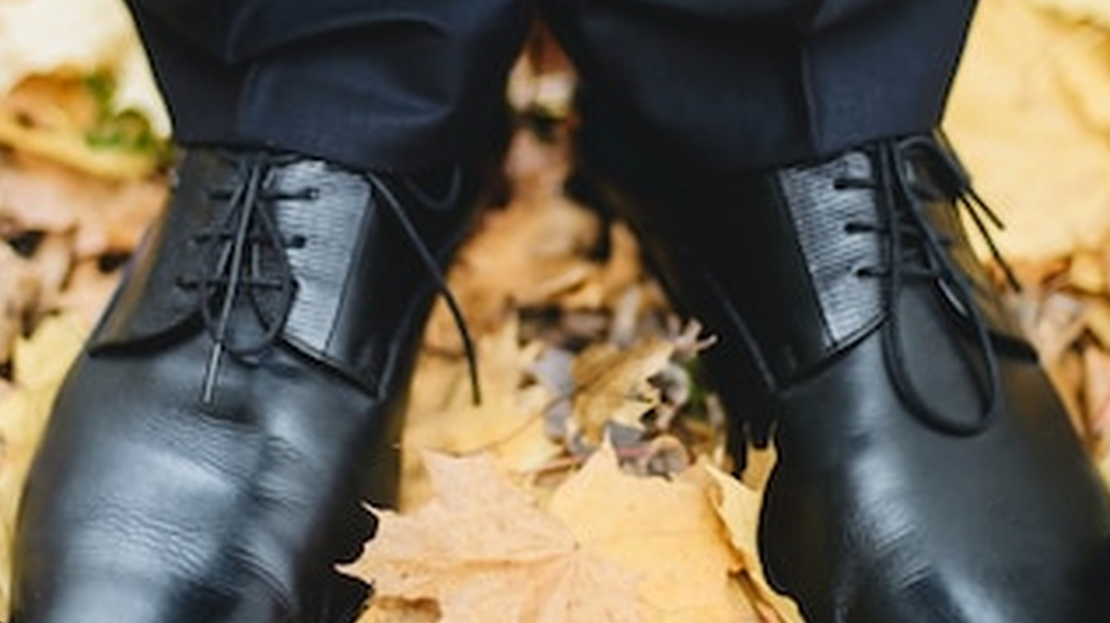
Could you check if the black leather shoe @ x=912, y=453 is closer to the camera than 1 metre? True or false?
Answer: true
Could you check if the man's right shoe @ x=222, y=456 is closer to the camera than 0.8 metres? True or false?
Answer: true
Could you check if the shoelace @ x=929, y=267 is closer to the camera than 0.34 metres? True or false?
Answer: false
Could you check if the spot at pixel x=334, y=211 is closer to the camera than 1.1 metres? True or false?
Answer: true
